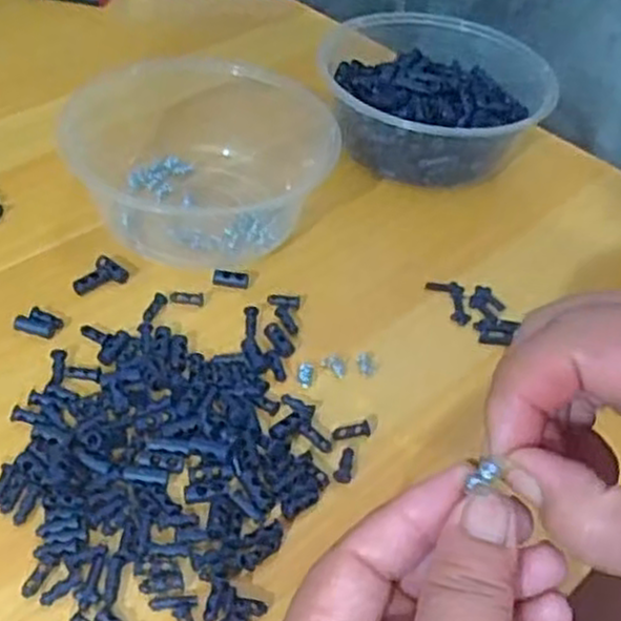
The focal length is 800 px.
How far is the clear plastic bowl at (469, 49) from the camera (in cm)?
50.1
